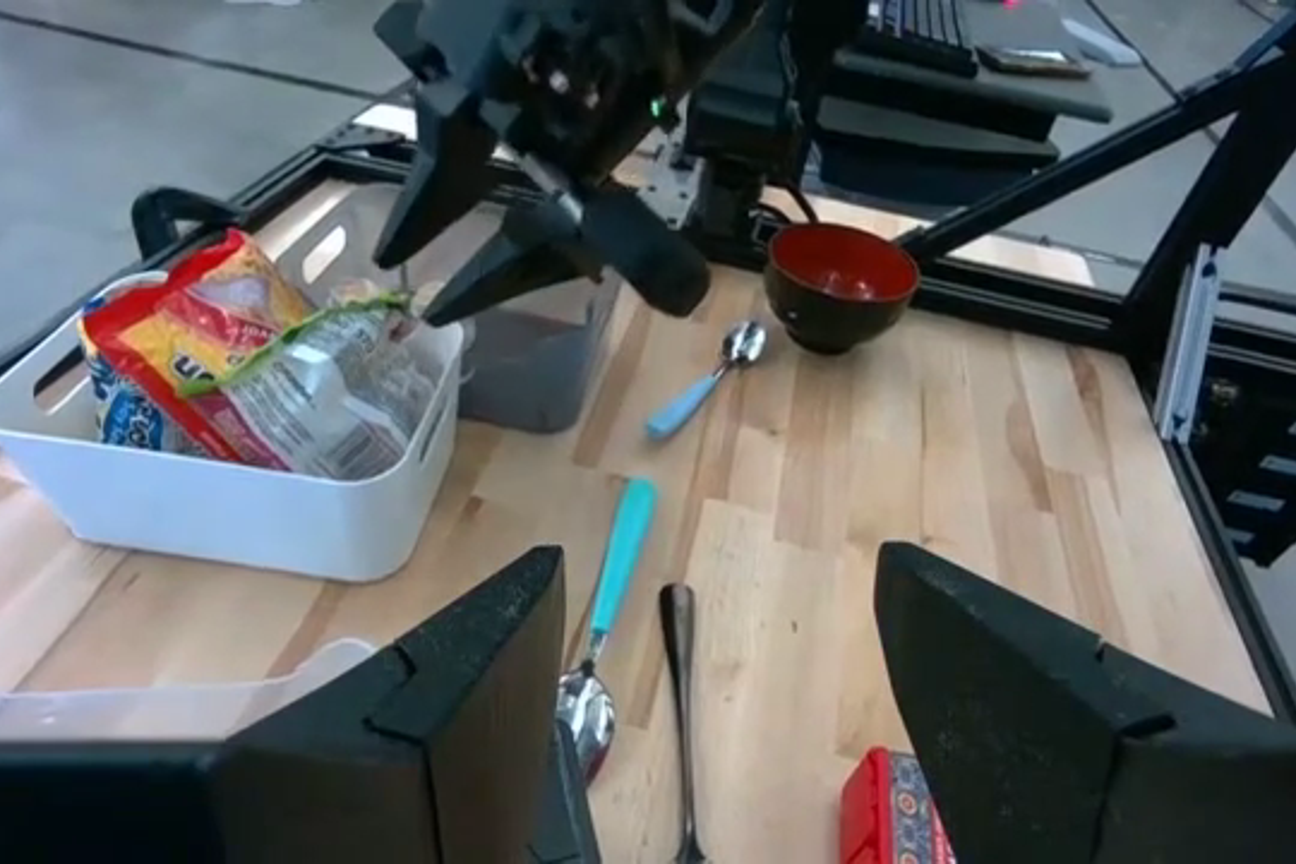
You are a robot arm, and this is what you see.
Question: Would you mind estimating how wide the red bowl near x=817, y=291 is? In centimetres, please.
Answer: 10.2 centimetres

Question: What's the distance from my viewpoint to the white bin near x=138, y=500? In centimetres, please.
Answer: 36.2 centimetres

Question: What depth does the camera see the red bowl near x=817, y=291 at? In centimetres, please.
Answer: 54.4 centimetres

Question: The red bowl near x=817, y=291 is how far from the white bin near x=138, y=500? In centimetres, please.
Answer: 42.1 centimetres

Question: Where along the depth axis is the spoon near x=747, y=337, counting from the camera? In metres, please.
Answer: 0.586 metres

